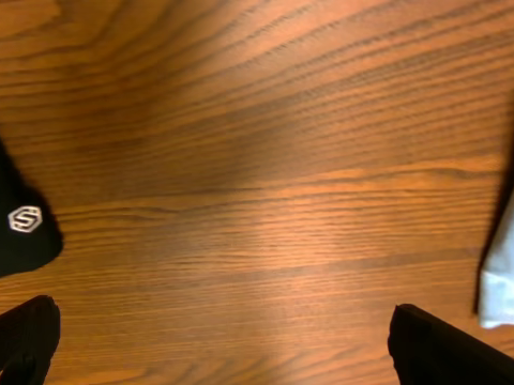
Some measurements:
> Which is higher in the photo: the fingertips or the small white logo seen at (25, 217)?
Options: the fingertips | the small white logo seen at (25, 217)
the small white logo seen at (25, 217)
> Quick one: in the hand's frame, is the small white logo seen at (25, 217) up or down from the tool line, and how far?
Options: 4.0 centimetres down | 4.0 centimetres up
4.0 centimetres down
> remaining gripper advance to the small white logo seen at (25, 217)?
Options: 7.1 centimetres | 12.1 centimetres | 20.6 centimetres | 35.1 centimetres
12.1 centimetres
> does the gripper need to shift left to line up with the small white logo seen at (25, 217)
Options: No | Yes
Yes
